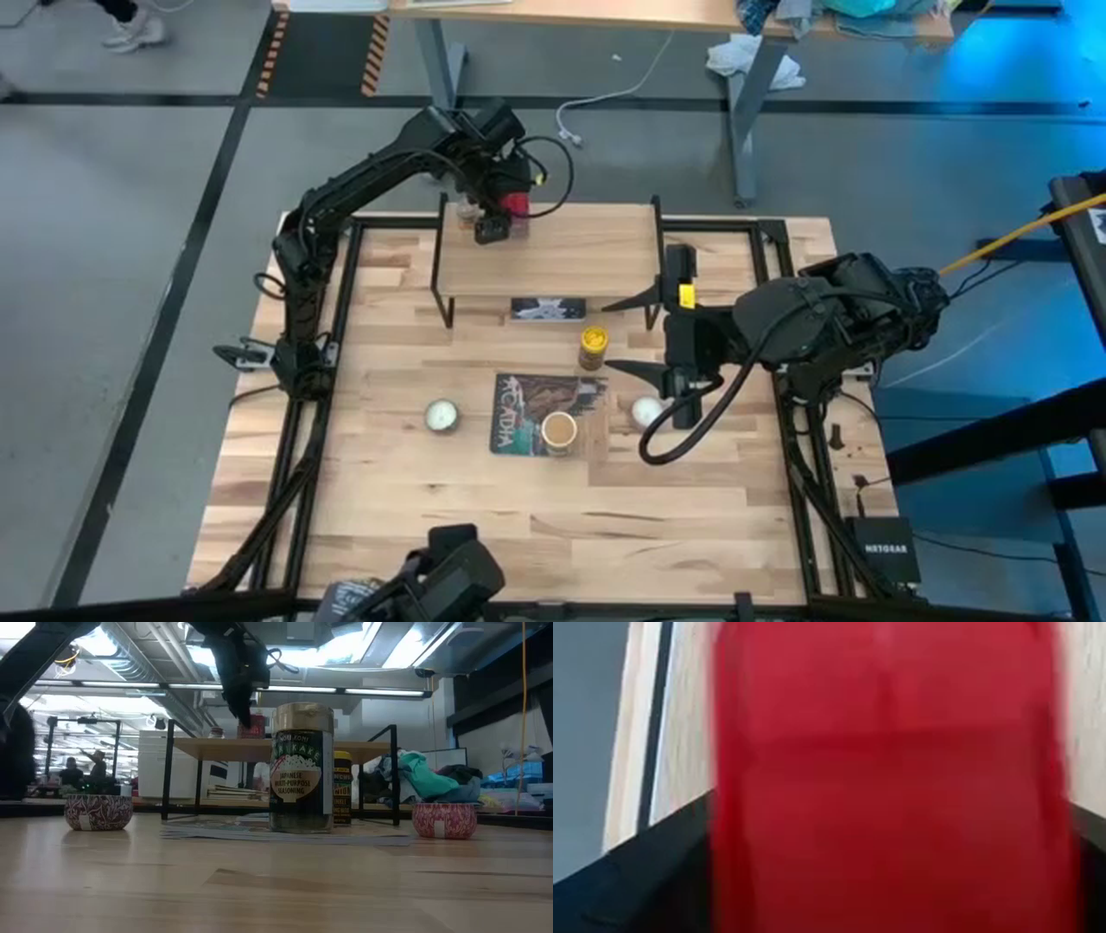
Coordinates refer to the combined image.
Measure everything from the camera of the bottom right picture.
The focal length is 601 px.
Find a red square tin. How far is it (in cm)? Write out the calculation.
Location: (891, 784)
Endpoints: (714, 803), (1066, 790)
Apparent size = sqrt((1066 - 714)**2 + (803 - 790)**2) = 352 px
True size ~ 4.6 cm
Depth = focal length * true size / apparent size = 601 * 4.6 / 352 = 7.9 cm
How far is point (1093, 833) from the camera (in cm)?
8.2
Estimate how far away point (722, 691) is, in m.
0.08
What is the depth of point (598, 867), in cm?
7.4
